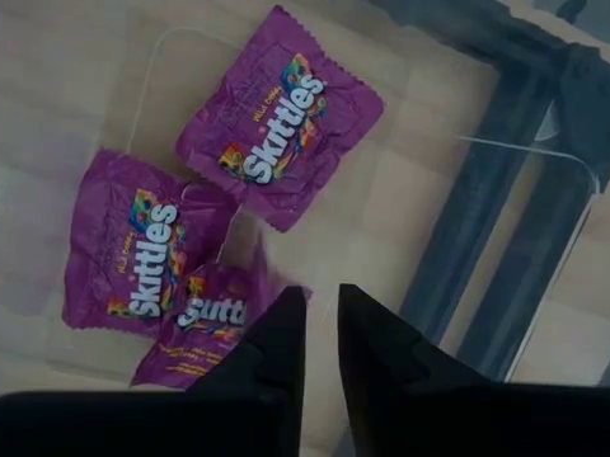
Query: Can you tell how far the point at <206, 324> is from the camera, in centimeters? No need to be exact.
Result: approximately 20 cm
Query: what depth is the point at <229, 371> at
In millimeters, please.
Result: approximately 62 mm
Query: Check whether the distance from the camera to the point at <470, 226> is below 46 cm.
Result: yes
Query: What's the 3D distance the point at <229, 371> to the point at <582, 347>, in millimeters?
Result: approximately 329 mm
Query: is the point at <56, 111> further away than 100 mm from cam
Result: yes
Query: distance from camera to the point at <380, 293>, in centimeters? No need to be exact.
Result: approximately 25 cm
